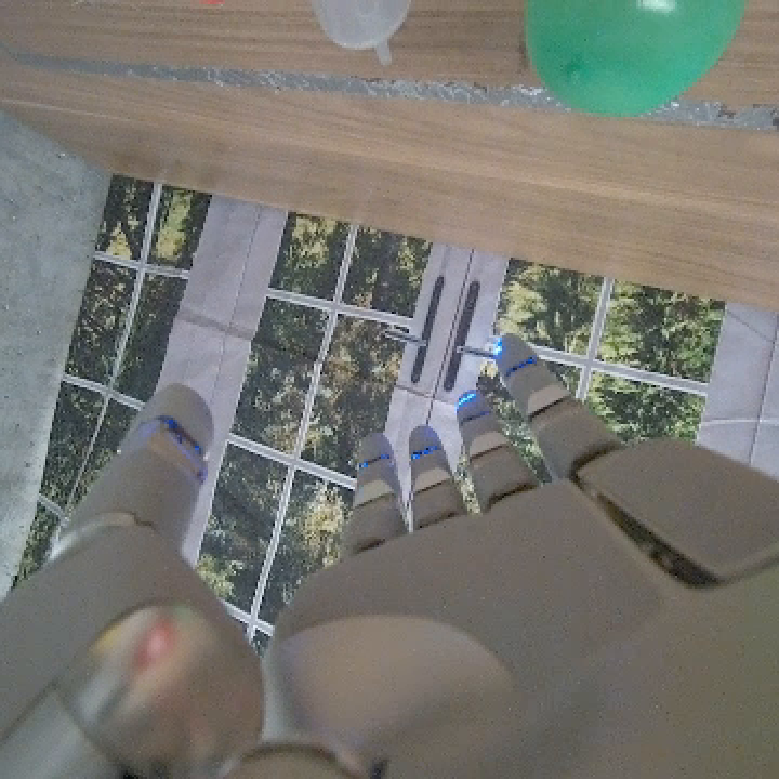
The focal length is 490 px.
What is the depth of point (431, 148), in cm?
39.5
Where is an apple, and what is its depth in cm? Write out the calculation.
Position in the image: (632, 50)
Edge pixels: (529, 58), (719, 58)
Size in pixels = 719 − 529 = 190 px
Physical size ≈ 6.2 cm
Distance = focal length × physical size / size in pixels = 490 × 6.2 / 190 = 16.0 cm
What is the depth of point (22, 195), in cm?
73.0
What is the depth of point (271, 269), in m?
0.687
